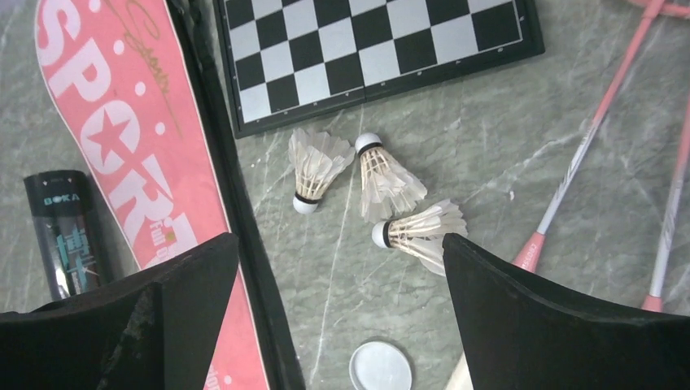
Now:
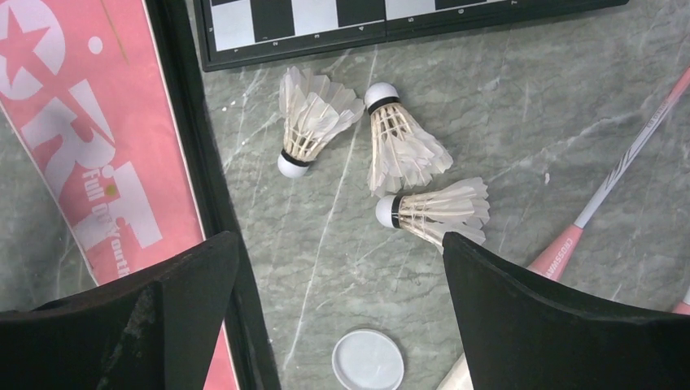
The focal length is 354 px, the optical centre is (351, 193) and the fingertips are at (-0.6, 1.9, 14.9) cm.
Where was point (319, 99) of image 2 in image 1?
[315, 150]
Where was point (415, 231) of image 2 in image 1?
[404, 249]
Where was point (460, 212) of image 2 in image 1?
[432, 227]
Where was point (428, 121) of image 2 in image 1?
[408, 158]
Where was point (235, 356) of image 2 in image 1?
[269, 373]
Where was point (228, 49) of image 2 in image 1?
[252, 120]
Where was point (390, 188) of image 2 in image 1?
[382, 216]
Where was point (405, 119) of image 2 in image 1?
[384, 159]
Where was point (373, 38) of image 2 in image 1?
[358, 100]
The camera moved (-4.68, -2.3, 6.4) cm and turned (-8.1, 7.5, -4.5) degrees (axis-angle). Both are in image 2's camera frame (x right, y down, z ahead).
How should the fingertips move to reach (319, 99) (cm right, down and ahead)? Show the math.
In image 1: (315, 150)
Lens distortion: small
Without the rotation = (315, 150) rotated by (8.1, -7.5, 4.5) degrees = (271, 92)
Disparity in x = 271 - 319 = -48 px
Pixels from centre = 271 - 351 = -80 px
Depth = (focal length * move right - pixels from centre * move ahead) / disparity = (354 * (-4.68) - (-80) * 6.4) / (-48) = (-1656.72 - (-512)) / (-48) = -1144.72 / (-48) = 23.8 cm
Right of the camera = (x - centre x) * depth / focal length = (319 - 351) * 23.8 / 354 = -2.2 cm
Down from the camera = (y - centre y) * depth / focal length = (99 - 193) * 23.8 / 354 = -6.3 cm
Offset = (right, down, depth) - fingertips = (-2.2, -6.3, 23.8) - (-0.6, 1.9, 14.9) = (-1.6, -8.2, 8.9) cm
If I closed now, would that point be between the fingertips? no
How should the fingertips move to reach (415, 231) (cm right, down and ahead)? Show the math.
In image 1: (404, 249)
Lens distortion: small
Without the rotation = (404, 249) rotated by (8.1, -7.5, 4.5) degrees = (354, 200)
Disparity in x = 354 - 415 = -61 px
Pixels from centre = 354 - 351 = 3 px
Depth = (focal length * move right - pixels from centre * move ahead) / disparity = (354 * (-4.68) - 3 * 6.4) / (-61) = (-1656.72 - 19.2) / (-61) = -1675.92 / (-61) = 27.5 cm
Right of the camera = (x - centre x) * depth / focal length = (415 - 351) * 27.5 / 354 = 5.0 cm
Down from the camera = (y - centre y) * depth / focal length = (231 - 193) * 27.5 / 354 = 3.0 cm
Offset = (right, down, depth) - fingertips = (5.0, 3.0, 27.5) - (-0.6, 1.9, 14.9) = (5.6, 1.1, 12.6) cm
If I closed now, would that point be between the fingertips? no
